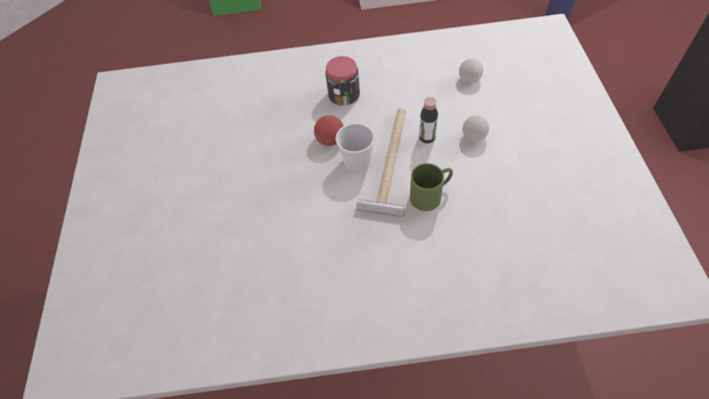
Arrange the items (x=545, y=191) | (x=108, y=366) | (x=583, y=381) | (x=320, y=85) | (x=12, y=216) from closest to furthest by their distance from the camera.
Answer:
(x=108, y=366), (x=545, y=191), (x=320, y=85), (x=583, y=381), (x=12, y=216)

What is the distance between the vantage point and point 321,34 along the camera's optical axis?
2814mm

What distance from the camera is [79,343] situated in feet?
3.60

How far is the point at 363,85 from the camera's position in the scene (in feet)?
4.83

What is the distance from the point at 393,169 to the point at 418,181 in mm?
75

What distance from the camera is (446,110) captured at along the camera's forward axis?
1.40 m

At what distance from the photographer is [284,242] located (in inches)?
47.38

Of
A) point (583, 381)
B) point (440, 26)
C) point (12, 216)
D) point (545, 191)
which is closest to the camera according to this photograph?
point (545, 191)

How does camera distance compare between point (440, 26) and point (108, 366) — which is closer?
point (108, 366)

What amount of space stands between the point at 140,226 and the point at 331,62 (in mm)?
631

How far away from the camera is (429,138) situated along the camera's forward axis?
52.10 inches

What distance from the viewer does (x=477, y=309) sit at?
108.8cm

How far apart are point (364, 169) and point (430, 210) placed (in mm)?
198

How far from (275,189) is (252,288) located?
0.26 m

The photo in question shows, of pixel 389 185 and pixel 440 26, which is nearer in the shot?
pixel 389 185

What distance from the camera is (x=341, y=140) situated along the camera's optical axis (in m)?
1.28

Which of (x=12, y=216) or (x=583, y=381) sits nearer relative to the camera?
(x=583, y=381)

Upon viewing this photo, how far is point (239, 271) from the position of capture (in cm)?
116.9

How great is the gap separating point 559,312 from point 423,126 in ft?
1.74

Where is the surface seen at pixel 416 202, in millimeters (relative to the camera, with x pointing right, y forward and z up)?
(144, 1211, -6)

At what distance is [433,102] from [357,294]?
484mm

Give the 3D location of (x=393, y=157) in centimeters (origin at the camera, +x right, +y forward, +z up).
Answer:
(9.7, 129.2, 10.2)

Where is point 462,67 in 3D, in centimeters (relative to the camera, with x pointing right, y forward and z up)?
(29.1, 141.2, 35.5)
